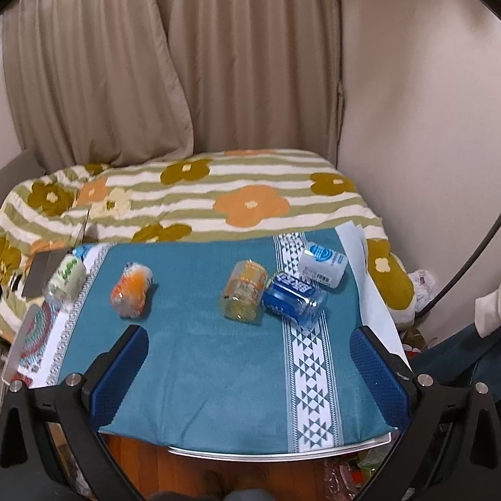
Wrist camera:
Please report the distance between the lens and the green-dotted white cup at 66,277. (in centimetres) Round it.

38 centimetres

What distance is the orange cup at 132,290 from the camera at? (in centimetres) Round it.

36 centimetres

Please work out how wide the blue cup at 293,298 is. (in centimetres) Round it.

9 centimetres

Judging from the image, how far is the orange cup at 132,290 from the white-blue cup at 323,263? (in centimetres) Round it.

32 centimetres

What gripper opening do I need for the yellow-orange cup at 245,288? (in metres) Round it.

0.06 metres

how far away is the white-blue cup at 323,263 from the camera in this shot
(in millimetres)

378 millimetres

